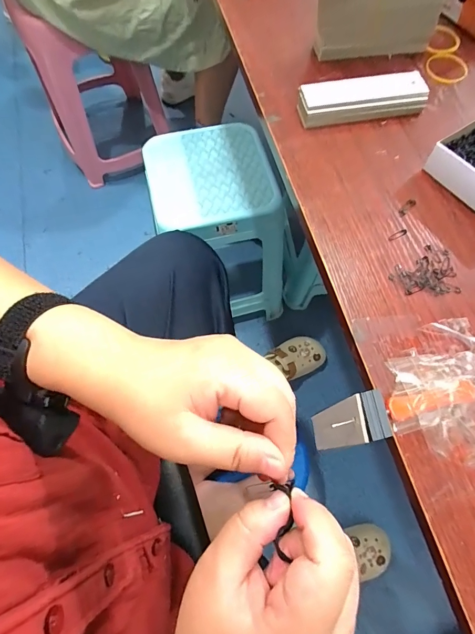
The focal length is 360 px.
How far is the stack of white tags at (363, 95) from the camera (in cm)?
35.8
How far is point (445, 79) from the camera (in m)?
0.39
